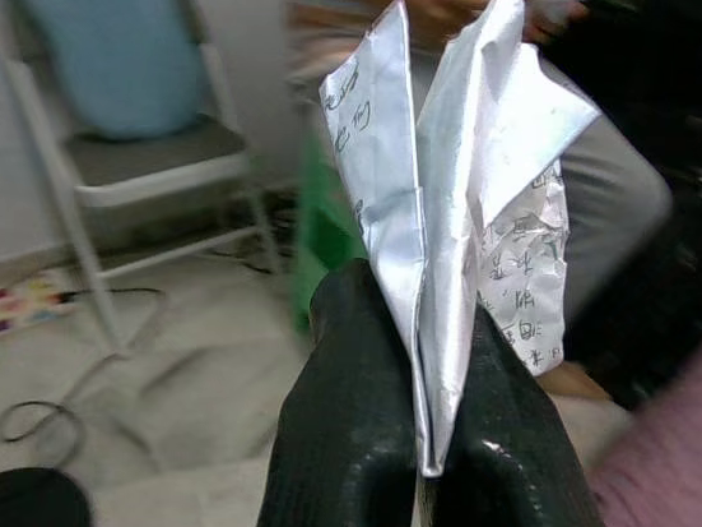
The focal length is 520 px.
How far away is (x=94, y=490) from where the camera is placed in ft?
2.96

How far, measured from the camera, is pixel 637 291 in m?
0.91

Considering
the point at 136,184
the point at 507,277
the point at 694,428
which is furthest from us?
the point at 136,184

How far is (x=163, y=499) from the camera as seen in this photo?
881 millimetres

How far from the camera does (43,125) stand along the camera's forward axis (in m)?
1.01

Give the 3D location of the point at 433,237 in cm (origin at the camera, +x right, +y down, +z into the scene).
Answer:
(1.0, -0.3, 6.5)

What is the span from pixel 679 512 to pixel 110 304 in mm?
1062

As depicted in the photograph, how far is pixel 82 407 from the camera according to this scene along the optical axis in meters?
1.03

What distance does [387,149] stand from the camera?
0.08 meters

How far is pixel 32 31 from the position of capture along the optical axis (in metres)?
1.01

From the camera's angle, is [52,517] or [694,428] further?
[52,517]

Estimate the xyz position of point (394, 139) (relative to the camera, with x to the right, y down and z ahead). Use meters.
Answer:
(0.006, -0.018, 0.076)

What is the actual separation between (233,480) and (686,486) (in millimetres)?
707

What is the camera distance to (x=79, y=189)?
96.1 cm

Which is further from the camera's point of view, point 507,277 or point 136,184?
point 136,184

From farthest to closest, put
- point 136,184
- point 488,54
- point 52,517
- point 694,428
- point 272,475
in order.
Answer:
point 136,184 → point 52,517 → point 694,428 → point 488,54 → point 272,475

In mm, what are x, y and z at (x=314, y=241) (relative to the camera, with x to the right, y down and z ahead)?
(-74, -41, 1028)

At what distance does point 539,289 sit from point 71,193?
1073mm

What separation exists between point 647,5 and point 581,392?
2.310 feet

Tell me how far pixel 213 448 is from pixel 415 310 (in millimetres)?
1000

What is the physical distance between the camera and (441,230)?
2.51 inches

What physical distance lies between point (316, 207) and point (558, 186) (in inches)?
34.35

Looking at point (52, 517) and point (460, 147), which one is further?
point (52, 517)
